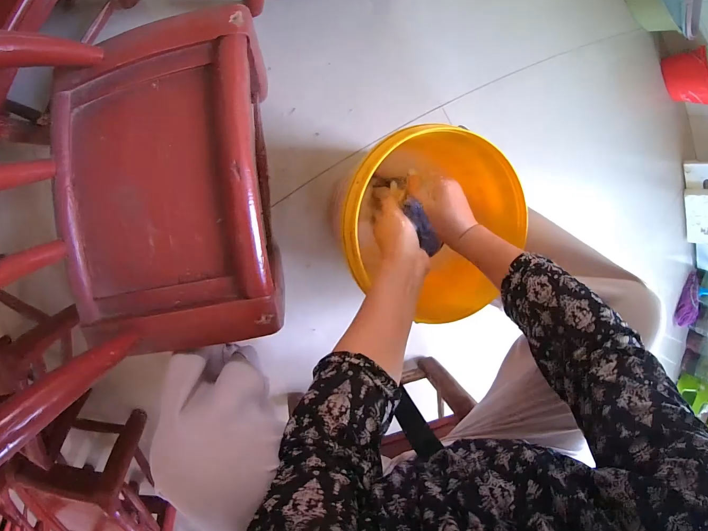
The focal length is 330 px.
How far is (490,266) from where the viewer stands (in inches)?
14.32

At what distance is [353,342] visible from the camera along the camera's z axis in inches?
13.23

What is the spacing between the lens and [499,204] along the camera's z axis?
477 millimetres

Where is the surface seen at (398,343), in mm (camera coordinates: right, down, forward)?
(48, 84, 342)

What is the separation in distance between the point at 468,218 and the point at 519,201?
10.2 centimetres

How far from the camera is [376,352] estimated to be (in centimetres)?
32.5

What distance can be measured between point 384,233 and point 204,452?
1.018ft

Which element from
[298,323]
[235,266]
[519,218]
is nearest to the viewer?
[235,266]

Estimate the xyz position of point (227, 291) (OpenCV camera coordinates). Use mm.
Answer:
(-134, 27, 328)

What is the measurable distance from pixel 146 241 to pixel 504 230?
19.86 inches

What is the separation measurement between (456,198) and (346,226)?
0.144 m

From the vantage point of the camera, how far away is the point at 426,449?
331 millimetres

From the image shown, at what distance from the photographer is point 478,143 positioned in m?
0.391

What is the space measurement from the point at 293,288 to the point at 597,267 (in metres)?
0.548

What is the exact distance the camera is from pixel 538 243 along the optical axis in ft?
1.372

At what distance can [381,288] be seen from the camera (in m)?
0.362

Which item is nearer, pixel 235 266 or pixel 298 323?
pixel 235 266

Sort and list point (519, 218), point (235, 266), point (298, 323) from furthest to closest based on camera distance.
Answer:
point (298, 323), point (519, 218), point (235, 266)

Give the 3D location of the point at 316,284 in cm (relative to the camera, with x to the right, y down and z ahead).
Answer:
(-7.8, 3.9, 66.8)

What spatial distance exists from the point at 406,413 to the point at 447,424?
0.575ft

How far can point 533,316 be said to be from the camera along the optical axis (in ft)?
1.002
